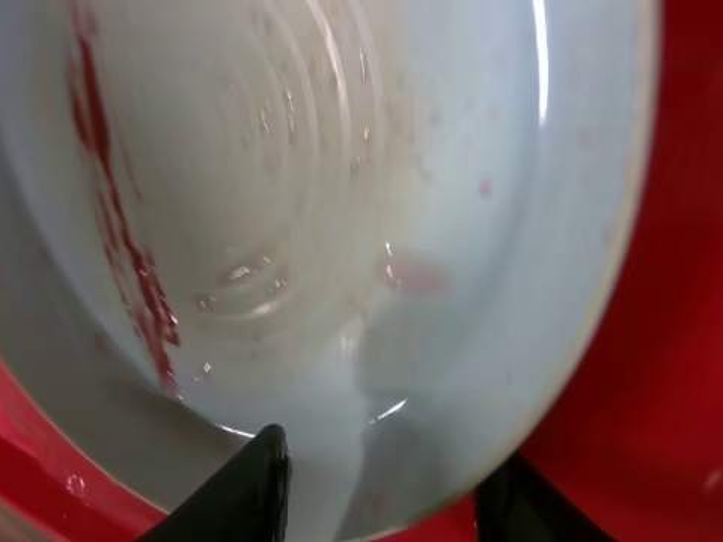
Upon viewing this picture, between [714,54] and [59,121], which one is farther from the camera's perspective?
[59,121]

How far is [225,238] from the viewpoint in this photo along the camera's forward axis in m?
0.11

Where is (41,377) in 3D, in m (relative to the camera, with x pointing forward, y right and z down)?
(0.145, -0.093, 0.031)

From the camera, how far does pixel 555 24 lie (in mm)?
64

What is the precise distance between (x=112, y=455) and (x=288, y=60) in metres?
0.11

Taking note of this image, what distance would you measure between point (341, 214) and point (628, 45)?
0.171 feet

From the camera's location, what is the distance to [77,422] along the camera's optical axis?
0.14 m

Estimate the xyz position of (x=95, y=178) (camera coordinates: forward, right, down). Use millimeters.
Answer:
(124, -67, -23)

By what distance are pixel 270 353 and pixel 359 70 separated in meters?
0.06

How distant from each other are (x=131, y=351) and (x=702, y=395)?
132mm

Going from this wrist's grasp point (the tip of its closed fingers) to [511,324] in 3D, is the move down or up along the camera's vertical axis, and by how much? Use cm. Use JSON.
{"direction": "up", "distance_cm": 2.6}

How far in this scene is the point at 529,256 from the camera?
0.247 feet

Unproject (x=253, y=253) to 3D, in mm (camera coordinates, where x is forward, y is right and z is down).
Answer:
(104, -23, -4)

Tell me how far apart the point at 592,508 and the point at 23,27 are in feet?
0.55

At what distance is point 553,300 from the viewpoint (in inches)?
2.95

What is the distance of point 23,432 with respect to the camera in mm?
204

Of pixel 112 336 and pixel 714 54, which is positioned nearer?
pixel 714 54

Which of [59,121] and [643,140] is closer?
[643,140]

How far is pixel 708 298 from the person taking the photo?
72 mm

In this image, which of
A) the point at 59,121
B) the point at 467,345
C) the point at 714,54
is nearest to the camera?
the point at 714,54

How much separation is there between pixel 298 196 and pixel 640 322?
6.3 cm

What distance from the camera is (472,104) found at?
0.07 m

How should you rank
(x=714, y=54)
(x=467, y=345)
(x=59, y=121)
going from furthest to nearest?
(x=59, y=121) > (x=467, y=345) > (x=714, y=54)

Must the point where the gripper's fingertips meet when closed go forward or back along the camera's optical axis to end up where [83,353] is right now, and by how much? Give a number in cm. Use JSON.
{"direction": "forward", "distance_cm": 4.7}

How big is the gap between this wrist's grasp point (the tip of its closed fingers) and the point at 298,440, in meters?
0.02

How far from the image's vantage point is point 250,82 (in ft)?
0.31

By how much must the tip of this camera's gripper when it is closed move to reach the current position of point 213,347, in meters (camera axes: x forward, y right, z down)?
(0.023, -0.039, -0.016)
